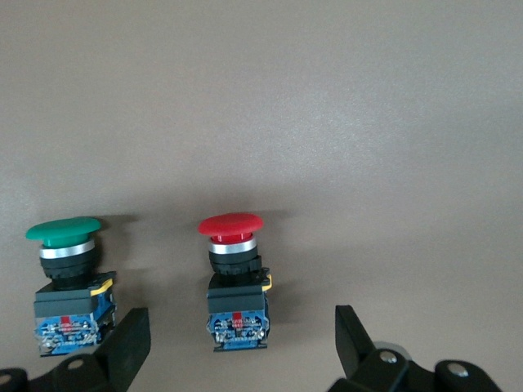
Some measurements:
For the fingertips to meet the green-capped button at pixel [64, 233], what sideways, vertical and forward/back shift is required? Measure in cm.

10.3cm left, then 3.7cm up, then 2.2cm forward

Question for the scene: gripper goes 1cm ahead in its facing direction — is the red-capped button at pixel [233, 228] still beyond it? Yes or no?

yes

how much up/down does the arm need to go, in the gripper's own frame, to face the red-capped button at pixel [233, 228] straight on
Measure in cm.

4.0cm up

